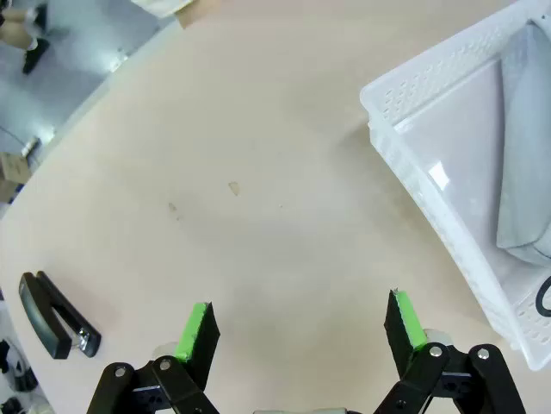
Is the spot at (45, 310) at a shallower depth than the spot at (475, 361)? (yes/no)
No.
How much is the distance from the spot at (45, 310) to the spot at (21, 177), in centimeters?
172.6
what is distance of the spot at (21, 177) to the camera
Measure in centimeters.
139.0
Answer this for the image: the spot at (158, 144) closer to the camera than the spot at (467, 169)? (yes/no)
No.
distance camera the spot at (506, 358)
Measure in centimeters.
19.6
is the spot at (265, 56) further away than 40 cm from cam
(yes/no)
No.
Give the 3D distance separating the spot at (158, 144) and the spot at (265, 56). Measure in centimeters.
13.4
